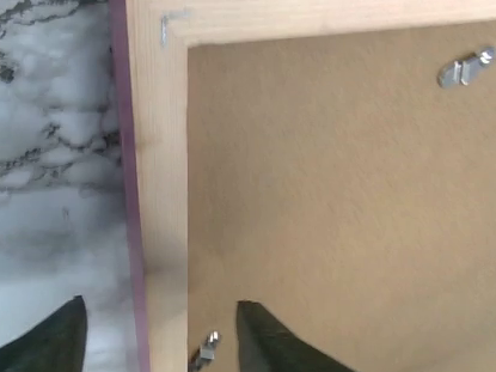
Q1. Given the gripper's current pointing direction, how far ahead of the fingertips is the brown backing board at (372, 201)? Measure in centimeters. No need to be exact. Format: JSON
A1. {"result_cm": 5}

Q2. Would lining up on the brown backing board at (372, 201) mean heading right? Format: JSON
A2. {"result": true}

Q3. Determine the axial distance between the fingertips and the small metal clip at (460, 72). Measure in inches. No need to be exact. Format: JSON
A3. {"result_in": 3}

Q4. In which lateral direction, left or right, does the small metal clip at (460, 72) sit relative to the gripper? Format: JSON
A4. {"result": "right"}

